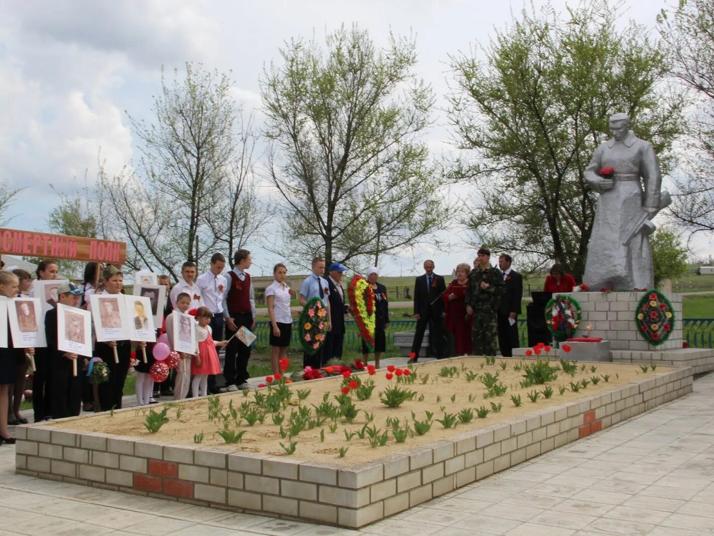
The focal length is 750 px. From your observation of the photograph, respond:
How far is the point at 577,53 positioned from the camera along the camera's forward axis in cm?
1917

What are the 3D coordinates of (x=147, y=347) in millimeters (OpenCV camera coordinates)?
(-2240, 853, 8046)

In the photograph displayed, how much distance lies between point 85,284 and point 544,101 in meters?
14.4

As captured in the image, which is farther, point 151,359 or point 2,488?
point 151,359

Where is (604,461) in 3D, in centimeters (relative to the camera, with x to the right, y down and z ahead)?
(187, 146, 566)

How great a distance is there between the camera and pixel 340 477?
13.4 feet

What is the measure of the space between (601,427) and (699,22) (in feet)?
40.7

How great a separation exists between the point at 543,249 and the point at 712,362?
8763 mm

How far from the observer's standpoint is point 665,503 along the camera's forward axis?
14.6 feet

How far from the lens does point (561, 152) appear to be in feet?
65.0

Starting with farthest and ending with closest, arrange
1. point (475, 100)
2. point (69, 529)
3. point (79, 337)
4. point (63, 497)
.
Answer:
point (475, 100), point (79, 337), point (63, 497), point (69, 529)

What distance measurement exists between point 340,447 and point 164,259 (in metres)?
16.5

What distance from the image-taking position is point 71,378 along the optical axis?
706 centimetres

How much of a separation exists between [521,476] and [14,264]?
10.5 meters

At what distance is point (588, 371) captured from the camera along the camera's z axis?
9.36 m

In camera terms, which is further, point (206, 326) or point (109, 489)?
point (206, 326)

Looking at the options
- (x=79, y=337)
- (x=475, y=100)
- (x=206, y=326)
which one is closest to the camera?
(x=79, y=337)

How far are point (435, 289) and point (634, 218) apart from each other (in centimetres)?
344

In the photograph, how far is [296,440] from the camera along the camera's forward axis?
17.0 ft

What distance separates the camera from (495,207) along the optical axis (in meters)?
20.3

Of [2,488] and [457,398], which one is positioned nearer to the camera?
[2,488]

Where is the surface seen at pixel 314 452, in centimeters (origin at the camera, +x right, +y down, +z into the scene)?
(-27, 117, 474)

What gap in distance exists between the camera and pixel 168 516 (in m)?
4.32
